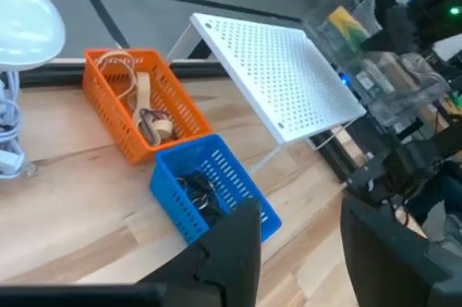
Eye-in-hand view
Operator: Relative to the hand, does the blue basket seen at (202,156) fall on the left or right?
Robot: Left
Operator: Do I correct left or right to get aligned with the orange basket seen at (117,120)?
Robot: Left
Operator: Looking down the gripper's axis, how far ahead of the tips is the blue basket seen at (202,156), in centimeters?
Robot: 36.2 centimeters
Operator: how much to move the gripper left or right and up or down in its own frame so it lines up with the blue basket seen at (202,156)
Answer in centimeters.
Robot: Left by 11.1 centimeters / down by 12.0 centimeters
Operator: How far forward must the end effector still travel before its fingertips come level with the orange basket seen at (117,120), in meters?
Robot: 0.310 meters
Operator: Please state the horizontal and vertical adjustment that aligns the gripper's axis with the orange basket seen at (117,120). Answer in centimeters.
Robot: Left by 19.8 centimeters / down by 5.4 centimeters
